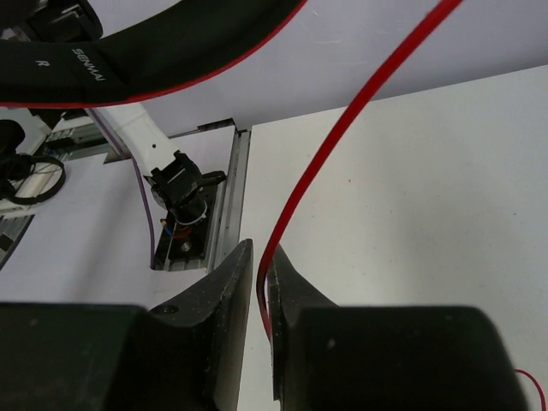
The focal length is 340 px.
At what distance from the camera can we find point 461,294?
43.6 cm

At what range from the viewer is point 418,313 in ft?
0.12

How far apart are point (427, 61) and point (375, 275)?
0.53 meters

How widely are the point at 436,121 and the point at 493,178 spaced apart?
0.608 feet

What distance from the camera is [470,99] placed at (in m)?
0.69

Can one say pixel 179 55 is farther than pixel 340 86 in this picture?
No

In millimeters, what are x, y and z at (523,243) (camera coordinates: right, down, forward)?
(346, 46, 460)

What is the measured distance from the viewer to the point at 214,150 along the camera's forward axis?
79.9 centimetres

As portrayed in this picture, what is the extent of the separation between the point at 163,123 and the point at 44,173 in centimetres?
35.1

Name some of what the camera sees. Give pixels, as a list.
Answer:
- thin red cord (342, 128)

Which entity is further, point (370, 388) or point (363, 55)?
point (363, 55)

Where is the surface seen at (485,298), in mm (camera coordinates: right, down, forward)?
(270, 112, 425)

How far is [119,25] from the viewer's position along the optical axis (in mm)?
686

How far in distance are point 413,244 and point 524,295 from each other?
0.15m

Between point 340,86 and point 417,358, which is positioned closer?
point 417,358

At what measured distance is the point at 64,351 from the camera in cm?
3.2

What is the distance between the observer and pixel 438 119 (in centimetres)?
67.4

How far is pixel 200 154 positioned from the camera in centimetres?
80.3
